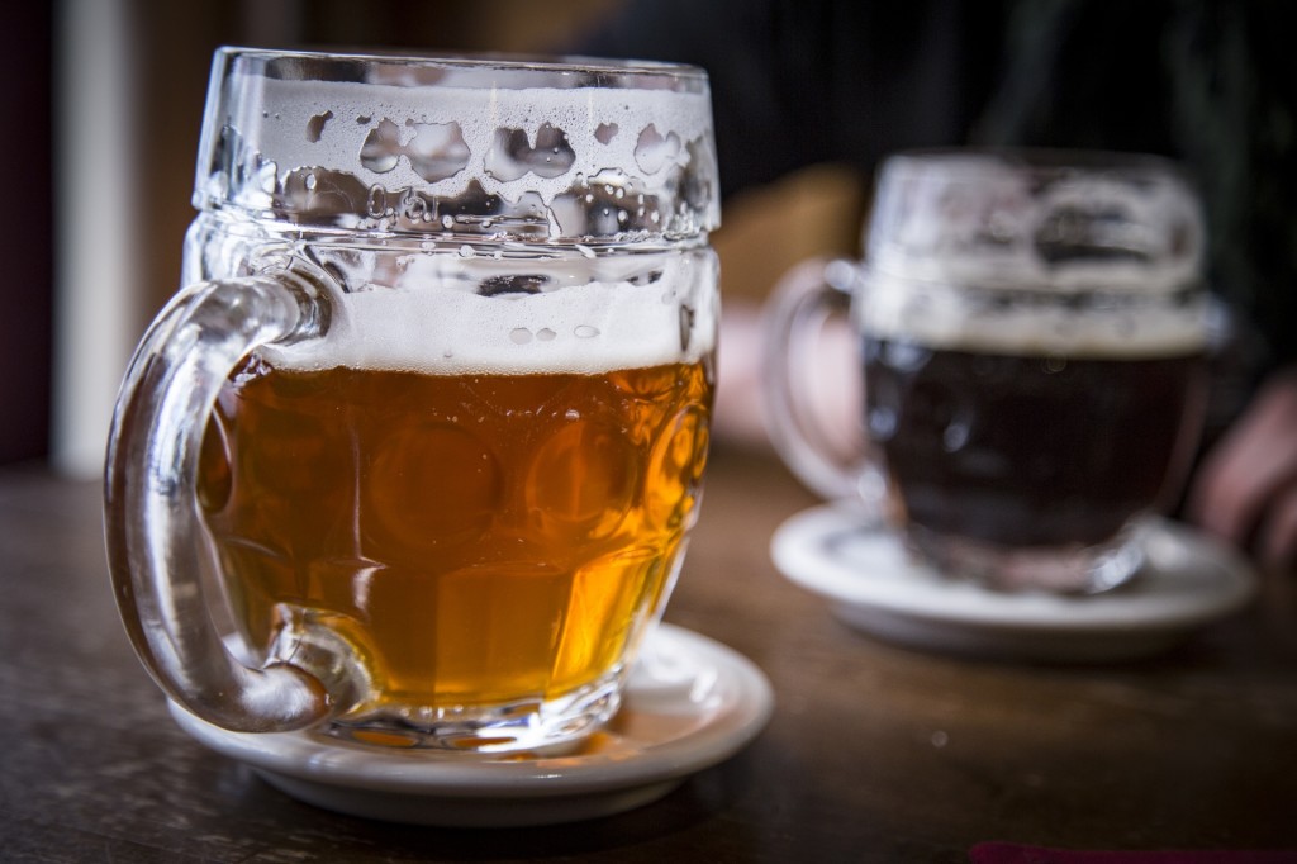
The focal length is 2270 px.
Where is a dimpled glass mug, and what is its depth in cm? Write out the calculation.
Pixel: (422, 395)
Endpoints: (313, 722), (536, 63)
Apparent size = sqrt((536 - 313)^2 + (722 - 63)^2) = 696 px
True size: about 13.2 cm
Depth = focal length * true size / apparent size = 2270 * 13.2 / 696 = 43.1 cm
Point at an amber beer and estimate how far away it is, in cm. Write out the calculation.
Pixel: (457, 522)
Endpoints: (209, 522), (692, 514)
Apparent size = sqrt((692 - 209)^2 + (522 - 514)^2) = 483 px
True size: about 9.3 cm
Depth = focal length * true size / apparent size = 2270 * 9.3 / 483 = 43.7 cm
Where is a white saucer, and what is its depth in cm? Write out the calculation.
Pixel: (533, 791)
Endpoints: (196, 739), (771, 707)
Apparent size = sqrt((771 - 196)^2 + (739 - 707)^2) = 576 px
True size: about 11.0 cm
Depth = focal length * true size / apparent size = 2270 * 11.0 / 576 = 43.4 cm
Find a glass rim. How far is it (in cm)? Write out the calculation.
Pixel: (473, 61)
Endpoints: (219, 50), (706, 72)
Apparent size = sqrt((706 - 219)^2 + (72 - 50)^2) = 487 px
True size: about 9.3 cm
Depth = focal length * true size / apparent size = 2270 * 9.3 / 487 = 43.3 cm
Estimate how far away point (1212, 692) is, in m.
0.56
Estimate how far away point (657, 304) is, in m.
0.45
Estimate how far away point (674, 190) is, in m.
0.45
